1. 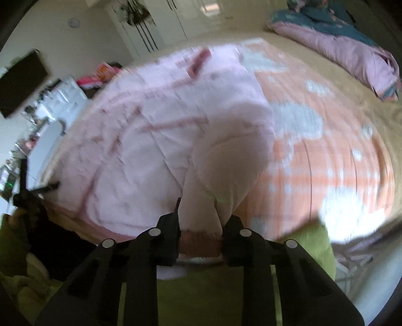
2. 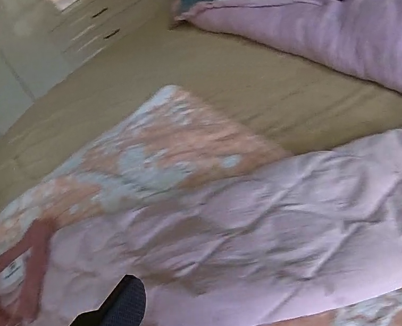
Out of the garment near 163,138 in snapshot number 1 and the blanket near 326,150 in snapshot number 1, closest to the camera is the blanket.
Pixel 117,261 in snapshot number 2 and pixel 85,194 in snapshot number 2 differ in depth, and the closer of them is pixel 117,261 in snapshot number 2.
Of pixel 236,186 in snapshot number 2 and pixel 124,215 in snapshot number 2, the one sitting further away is pixel 124,215 in snapshot number 2.
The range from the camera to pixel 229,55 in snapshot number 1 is 325 mm.
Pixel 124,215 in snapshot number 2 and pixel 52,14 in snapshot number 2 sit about 2361 mm from each other.
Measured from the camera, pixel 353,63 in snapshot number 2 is 432 mm away.
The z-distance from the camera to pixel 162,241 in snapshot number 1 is 71 mm.
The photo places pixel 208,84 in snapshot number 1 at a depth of 285 mm.
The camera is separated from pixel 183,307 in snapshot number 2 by 254 mm.
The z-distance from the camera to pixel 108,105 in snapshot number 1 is 410 mm.
